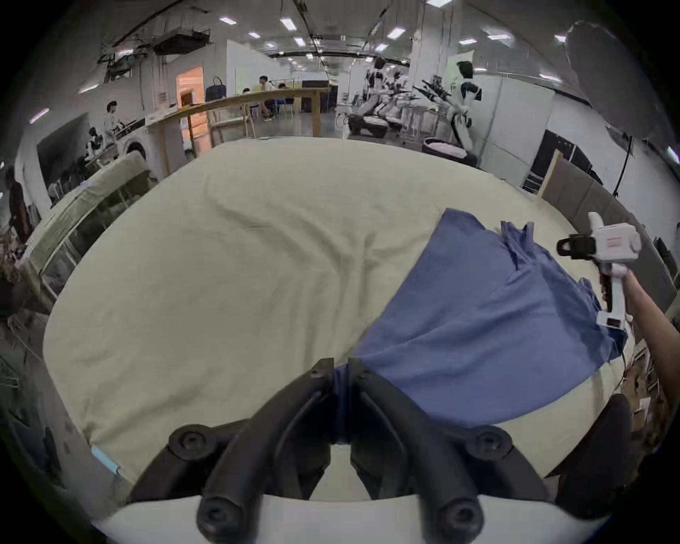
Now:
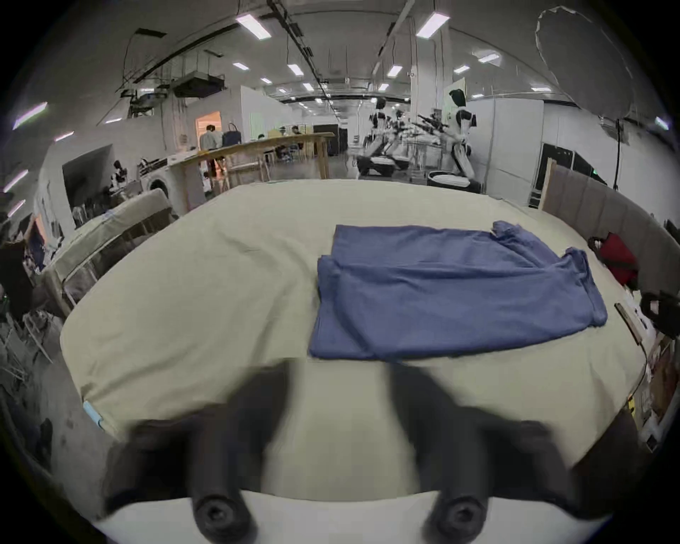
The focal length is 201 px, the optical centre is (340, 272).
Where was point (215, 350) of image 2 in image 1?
[243, 371]
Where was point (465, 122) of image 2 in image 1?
[470, 94]
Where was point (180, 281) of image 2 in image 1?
[172, 271]
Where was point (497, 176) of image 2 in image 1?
[495, 152]
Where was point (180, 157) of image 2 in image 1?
[159, 116]
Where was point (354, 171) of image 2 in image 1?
[344, 129]
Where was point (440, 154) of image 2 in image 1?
[436, 120]
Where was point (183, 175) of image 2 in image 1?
[161, 134]
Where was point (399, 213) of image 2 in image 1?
[414, 187]
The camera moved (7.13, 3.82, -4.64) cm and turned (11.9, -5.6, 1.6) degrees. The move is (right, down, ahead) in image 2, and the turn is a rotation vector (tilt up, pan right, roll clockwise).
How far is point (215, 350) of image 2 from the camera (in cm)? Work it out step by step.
Match in image 1: (243, 371)
Lens distortion: too large to triangulate
Depth by eye ≈ 19.5 cm
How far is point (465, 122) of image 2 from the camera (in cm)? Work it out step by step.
Match in image 1: (470, 94)
Lens distortion: too large to triangulate
Depth by eye ≈ 159.9 cm
